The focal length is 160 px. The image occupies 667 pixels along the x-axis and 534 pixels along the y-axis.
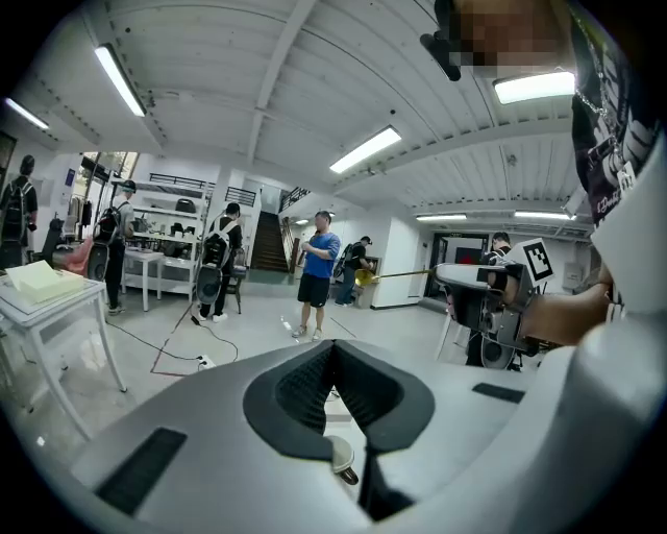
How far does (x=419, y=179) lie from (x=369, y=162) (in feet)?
3.499

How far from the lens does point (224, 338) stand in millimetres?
1538

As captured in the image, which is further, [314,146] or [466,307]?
[314,146]

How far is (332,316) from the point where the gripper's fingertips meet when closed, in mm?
3068

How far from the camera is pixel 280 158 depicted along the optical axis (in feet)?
8.972

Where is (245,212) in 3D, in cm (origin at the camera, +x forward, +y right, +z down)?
(647.6, -393.4, -242.8)

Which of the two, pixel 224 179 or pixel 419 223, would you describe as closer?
pixel 224 179

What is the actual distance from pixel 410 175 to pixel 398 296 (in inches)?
127.87

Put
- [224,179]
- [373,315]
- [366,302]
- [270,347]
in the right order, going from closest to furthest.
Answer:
[270,347], [224,179], [373,315], [366,302]

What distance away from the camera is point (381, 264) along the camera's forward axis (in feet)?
12.680

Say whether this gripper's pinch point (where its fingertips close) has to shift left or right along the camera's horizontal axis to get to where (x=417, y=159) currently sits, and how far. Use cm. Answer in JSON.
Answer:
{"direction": "right", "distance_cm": 122.2}

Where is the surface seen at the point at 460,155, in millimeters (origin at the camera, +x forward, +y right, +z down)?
(1619, 1880, -1596)

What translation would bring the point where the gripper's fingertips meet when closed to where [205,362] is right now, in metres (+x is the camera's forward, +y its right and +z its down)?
(0.955, -1.153, 0.838)

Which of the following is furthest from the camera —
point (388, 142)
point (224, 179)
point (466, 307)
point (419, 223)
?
point (419, 223)

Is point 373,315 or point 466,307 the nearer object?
point 466,307

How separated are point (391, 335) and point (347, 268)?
1.751m

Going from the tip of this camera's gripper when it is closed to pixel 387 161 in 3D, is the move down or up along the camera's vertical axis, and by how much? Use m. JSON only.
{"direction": "up", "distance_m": 1.816}

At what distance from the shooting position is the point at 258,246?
5.449m

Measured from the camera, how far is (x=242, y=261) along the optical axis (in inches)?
188.38

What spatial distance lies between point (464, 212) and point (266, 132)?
431.6 cm

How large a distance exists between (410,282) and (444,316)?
61.45 inches

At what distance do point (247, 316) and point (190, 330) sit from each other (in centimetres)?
90.2

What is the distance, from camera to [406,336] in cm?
257.0

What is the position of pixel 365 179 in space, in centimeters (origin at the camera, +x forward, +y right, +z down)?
(277.5, 65.8, -164.8)

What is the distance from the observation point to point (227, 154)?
245.0cm

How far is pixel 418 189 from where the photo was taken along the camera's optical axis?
2.963 metres

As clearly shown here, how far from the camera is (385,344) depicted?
2.190m
